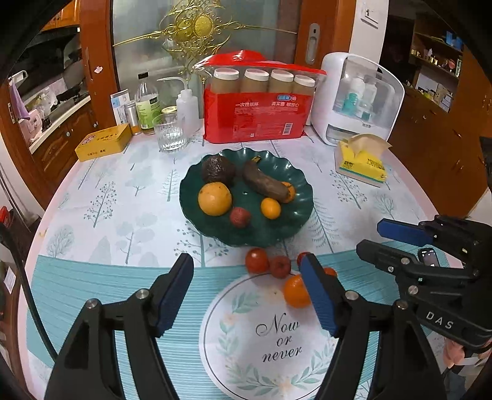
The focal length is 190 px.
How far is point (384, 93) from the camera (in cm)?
37.0
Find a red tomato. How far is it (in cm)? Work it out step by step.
Pixel: (257, 263)
Endpoints: (253, 248), (259, 273)
Span in pixels = √((259 − 253)² + (273 − 248)²) = 26 px
True span ≈ 3.5 cm
Distance from the camera = focal length × true span / span in pixels = 190 × 3.5 / 26 = 25.6 cm
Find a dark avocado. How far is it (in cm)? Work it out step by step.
Pixel: (217, 168)
Endpoints: (201, 167), (235, 171)
Span in pixels = √((235 − 201)² + (171 − 167)²) = 34 px
True span ≈ 6.0 cm
Distance from the camera = focal length × true span / span in pixels = 190 × 6.0 / 34 = 33.5 cm
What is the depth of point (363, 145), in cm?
36.6
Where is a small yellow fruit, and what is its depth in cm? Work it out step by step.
Pixel: (214, 196)
Endpoints: (198, 199), (232, 199)
Span in pixels = 232 − 198 = 34 px
True span ≈ 5.3 cm
Distance from the camera = focal length × true span / span in pixels = 190 × 5.3 / 34 = 29.6 cm
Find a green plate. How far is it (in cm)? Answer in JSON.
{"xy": [263, 232], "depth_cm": 29.2}
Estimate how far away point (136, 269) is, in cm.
24.3
